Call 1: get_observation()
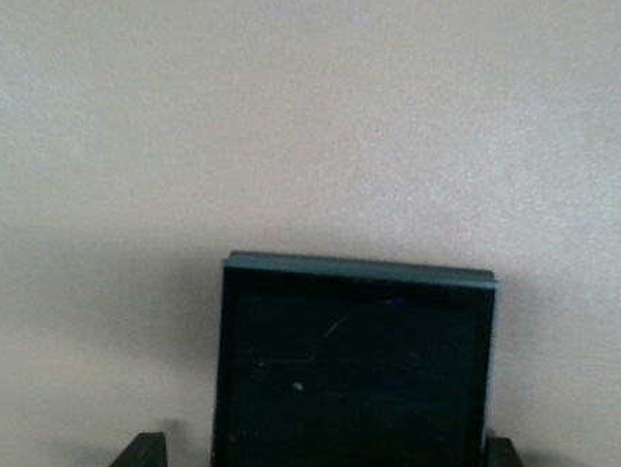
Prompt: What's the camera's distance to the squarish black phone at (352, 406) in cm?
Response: 13.4

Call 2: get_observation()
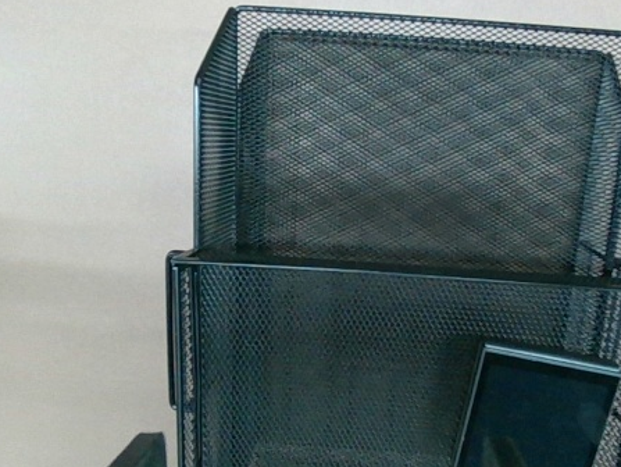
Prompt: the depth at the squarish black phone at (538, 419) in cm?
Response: 26.5

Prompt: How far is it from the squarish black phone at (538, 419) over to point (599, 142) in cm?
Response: 20.0

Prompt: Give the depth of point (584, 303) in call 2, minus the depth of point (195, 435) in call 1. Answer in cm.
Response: 21.7

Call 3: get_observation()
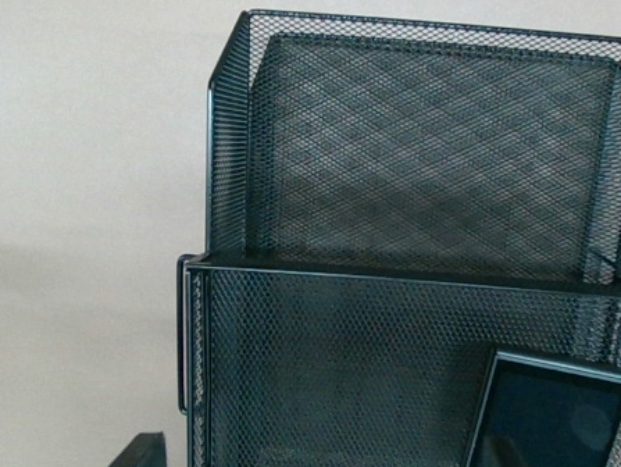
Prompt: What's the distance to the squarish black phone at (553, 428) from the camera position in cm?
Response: 26.3

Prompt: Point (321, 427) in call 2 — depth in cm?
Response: 43.0

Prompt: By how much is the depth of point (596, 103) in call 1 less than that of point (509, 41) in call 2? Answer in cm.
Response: 22.6

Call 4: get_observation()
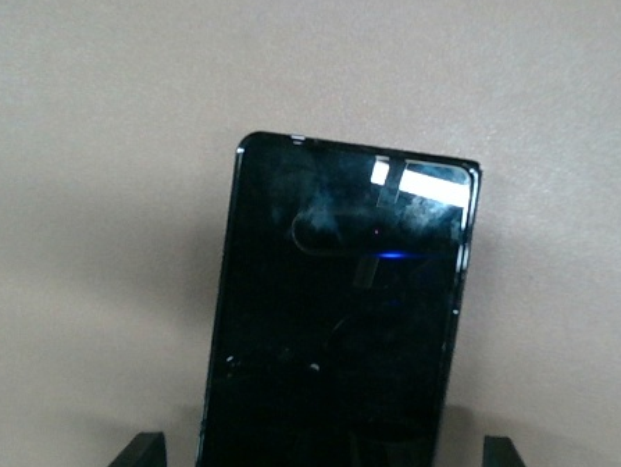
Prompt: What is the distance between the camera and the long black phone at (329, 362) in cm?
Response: 14.4

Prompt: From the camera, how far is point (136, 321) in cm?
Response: 17.8

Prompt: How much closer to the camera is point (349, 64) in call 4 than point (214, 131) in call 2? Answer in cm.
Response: 14.0

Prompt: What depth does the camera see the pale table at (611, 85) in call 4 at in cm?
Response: 15.1

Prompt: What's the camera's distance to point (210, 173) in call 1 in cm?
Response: 16.1

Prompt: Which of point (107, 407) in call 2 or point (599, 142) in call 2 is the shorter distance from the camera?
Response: point (599, 142) in call 2

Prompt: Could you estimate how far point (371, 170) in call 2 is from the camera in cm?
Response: 39.4

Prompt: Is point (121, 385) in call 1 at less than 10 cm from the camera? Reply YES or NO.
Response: NO

